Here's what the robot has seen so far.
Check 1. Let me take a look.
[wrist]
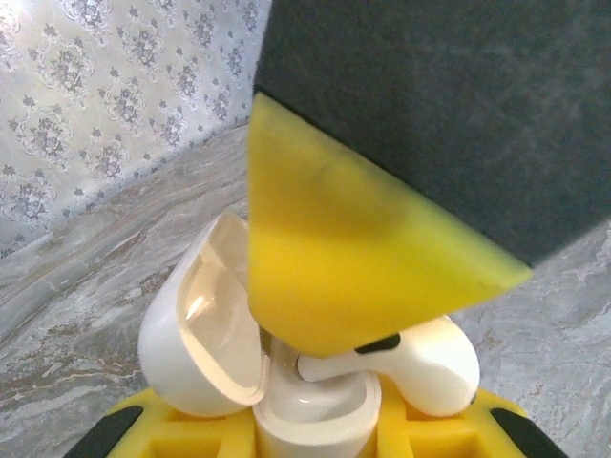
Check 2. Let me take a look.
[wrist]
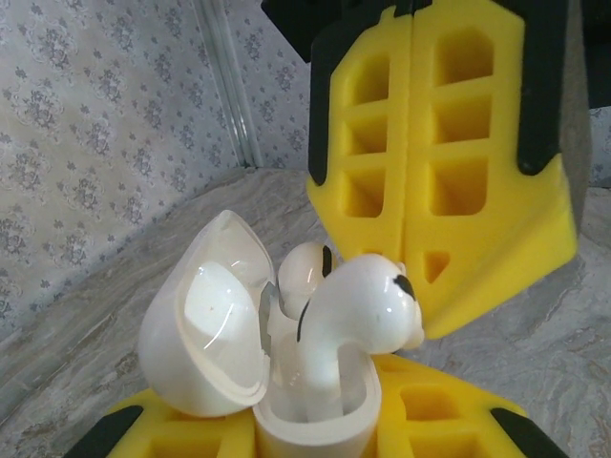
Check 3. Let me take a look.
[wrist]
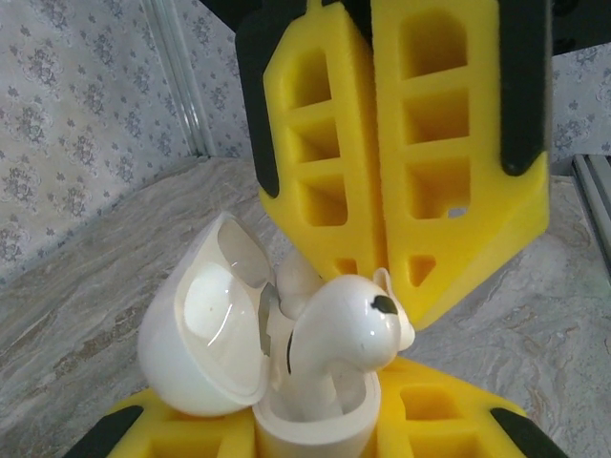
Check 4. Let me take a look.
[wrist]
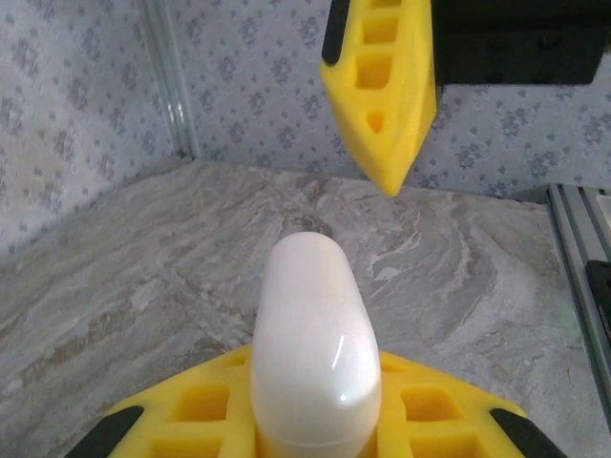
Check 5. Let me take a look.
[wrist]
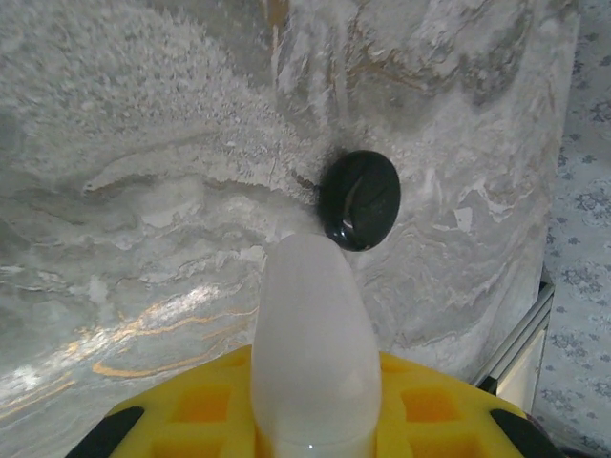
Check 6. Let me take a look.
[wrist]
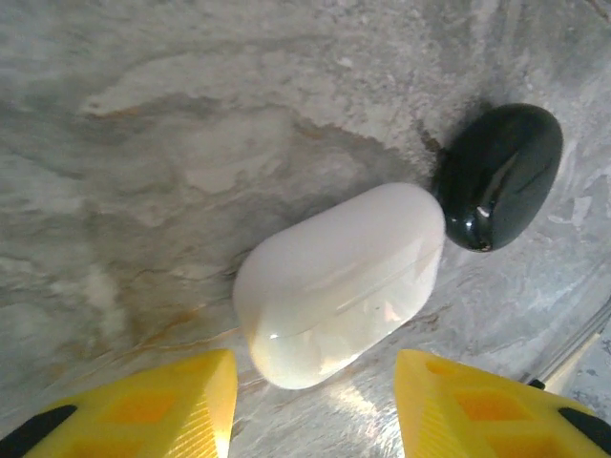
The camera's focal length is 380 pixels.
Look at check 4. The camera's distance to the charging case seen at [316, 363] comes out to 54 mm.
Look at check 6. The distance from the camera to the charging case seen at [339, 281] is 89 mm.
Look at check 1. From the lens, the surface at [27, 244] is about 459 mm away.
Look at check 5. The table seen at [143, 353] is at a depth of 140 mm.
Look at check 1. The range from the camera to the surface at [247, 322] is 65 mm.
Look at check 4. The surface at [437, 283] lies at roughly 445 mm from the camera.
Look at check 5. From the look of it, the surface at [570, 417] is 588 mm from the camera.
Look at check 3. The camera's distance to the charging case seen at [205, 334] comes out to 59 mm.
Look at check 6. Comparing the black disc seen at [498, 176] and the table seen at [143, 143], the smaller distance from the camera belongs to the table.
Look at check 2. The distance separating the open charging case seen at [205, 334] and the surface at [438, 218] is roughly 44 mm.
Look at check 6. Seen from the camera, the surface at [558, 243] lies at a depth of 242 mm.
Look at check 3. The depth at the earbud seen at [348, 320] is 53 mm.
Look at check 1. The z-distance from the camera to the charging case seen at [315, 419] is 59 mm.
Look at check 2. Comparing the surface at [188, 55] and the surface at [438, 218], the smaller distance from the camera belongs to the surface at [438, 218].
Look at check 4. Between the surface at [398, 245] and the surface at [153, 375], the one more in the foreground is the surface at [153, 375].
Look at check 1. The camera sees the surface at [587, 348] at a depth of 306 mm.
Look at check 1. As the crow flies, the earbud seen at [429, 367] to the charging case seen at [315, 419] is 20 mm.
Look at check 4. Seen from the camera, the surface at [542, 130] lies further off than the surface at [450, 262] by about 102 mm.
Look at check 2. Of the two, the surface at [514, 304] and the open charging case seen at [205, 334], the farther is the surface at [514, 304].
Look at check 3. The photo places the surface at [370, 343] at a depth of 52 mm.
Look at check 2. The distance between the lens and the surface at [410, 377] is 74 mm.
